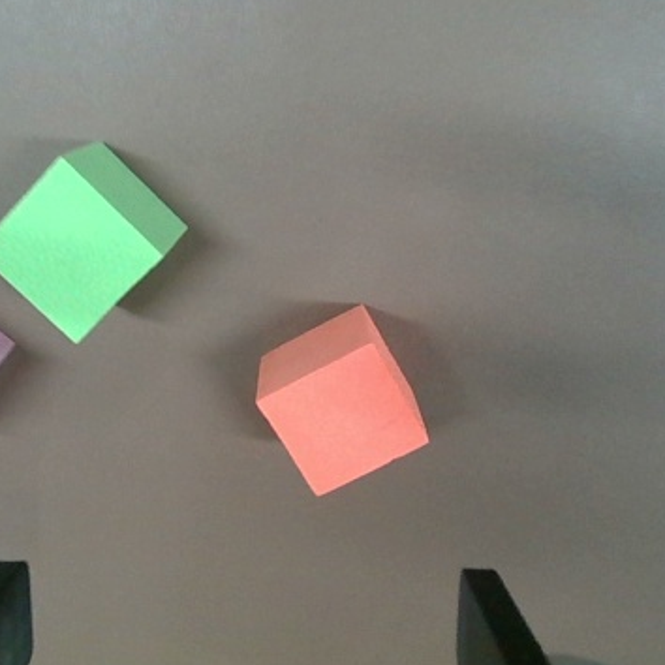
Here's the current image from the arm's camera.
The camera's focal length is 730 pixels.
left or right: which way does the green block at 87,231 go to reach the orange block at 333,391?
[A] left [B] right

[B]

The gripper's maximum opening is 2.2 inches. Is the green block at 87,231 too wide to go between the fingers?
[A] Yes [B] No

[A]

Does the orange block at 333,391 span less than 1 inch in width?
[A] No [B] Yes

[A]

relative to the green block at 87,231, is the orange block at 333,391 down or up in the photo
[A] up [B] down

[B]

